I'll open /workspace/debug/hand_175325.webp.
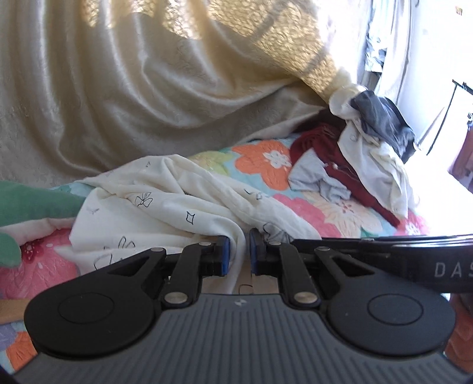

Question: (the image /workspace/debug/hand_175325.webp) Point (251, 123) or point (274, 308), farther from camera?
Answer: point (251, 123)

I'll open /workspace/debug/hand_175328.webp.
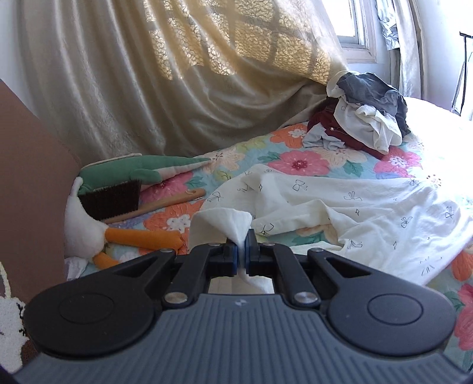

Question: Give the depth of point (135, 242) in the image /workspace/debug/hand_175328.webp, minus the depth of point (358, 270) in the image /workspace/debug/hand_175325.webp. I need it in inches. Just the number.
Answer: 11.5

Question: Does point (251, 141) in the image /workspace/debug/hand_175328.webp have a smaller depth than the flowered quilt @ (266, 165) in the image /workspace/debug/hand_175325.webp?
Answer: No.

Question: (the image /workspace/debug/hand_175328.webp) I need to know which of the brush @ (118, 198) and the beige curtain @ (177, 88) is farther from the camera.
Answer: beige curtain

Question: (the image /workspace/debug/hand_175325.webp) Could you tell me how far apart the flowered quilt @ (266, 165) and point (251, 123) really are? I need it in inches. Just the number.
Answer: 8.8

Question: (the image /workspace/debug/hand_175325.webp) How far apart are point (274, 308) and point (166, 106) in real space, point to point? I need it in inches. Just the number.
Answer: 19.9

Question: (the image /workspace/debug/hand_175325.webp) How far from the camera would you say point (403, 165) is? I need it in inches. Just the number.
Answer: 15.0

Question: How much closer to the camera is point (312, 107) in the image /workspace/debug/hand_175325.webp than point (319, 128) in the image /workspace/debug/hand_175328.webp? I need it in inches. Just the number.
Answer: 3.9

